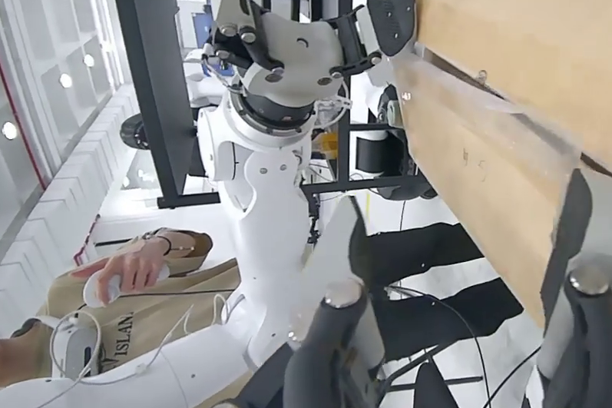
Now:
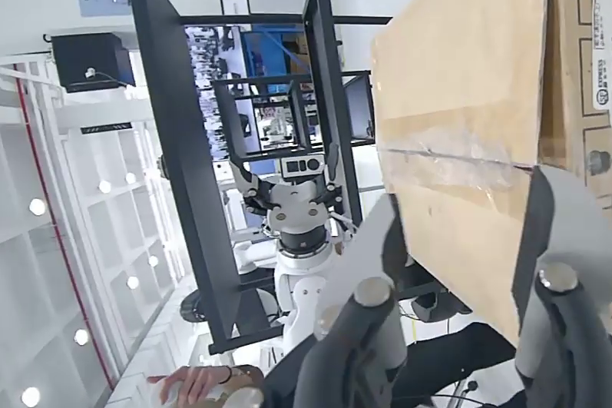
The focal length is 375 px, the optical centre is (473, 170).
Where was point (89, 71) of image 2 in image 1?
out of view
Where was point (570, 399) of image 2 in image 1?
on the gripper
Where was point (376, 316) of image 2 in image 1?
on the gripper
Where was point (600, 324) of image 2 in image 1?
on the gripper
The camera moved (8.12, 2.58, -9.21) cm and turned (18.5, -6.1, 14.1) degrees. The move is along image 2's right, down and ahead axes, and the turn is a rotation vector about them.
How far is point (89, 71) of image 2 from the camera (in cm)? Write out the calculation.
Same point in image 1: out of view, so can't triangulate
Estimated depth ≈ 265.9 cm
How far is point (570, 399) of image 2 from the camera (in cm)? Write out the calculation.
Same point in image 1: it moves with the camera, so can't triangulate
Estimated depth ≈ 6.2 cm
